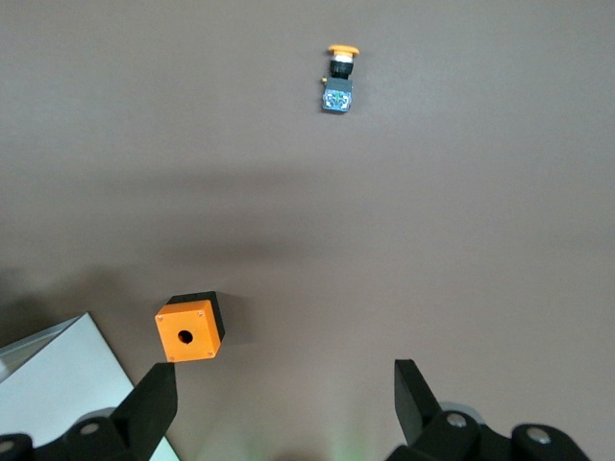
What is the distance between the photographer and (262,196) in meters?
0.53

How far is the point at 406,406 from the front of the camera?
5.19 inches

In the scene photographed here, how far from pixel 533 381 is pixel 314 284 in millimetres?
397

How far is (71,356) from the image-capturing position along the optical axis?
0.52 meters

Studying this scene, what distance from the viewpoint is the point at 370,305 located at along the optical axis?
574 millimetres

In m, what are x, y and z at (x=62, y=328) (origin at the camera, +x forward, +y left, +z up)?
(0.567, 0.380, -0.149)

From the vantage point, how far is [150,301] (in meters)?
0.58

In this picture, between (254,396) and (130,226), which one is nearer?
(130,226)

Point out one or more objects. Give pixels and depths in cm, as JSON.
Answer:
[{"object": "orange box", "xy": [189, 330], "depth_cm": 52.4}]

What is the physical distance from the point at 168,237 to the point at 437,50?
0.45 meters

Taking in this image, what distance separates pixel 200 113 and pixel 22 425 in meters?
0.43

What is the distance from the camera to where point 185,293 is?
0.58 meters

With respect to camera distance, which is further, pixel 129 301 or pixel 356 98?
pixel 129 301

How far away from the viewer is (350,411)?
2.063ft

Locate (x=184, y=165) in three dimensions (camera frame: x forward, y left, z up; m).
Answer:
(0.522, 0.177, 0.093)

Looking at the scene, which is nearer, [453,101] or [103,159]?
[453,101]

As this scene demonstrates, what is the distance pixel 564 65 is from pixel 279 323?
530 mm

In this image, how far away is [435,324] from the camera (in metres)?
0.58
